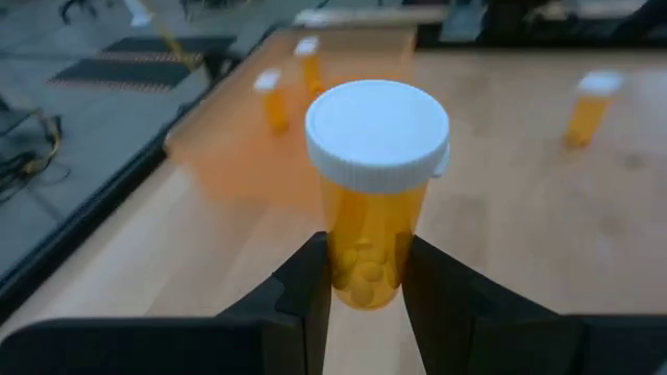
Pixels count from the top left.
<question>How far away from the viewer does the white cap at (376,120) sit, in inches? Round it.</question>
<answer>Somewhere near 2 in.</answer>
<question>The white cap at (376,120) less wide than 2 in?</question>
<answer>Yes</answer>
